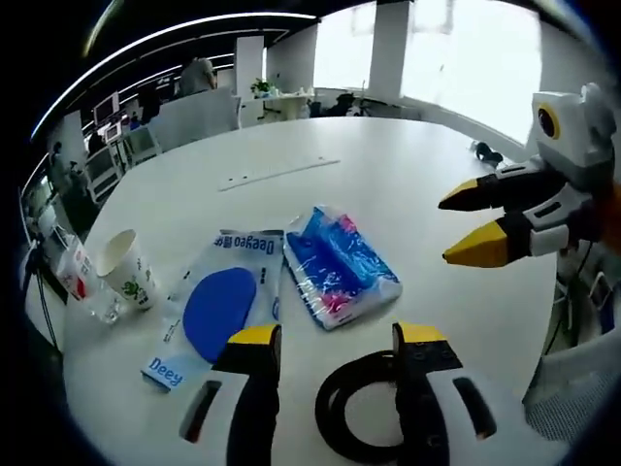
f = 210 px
**how far away is point x=279, y=320 from the camera in this shot**
189 mm

**How far does the camera sit from point x=380, y=318?**
196 mm

**How much distance separates the camera from point x=331, y=142?**
607 mm

**Tell me how far into the scene point x=207, y=248 sits, measured from the camera.**
238 mm

**How far from point x=279, y=320 is point x=380, y=318?**
102 mm

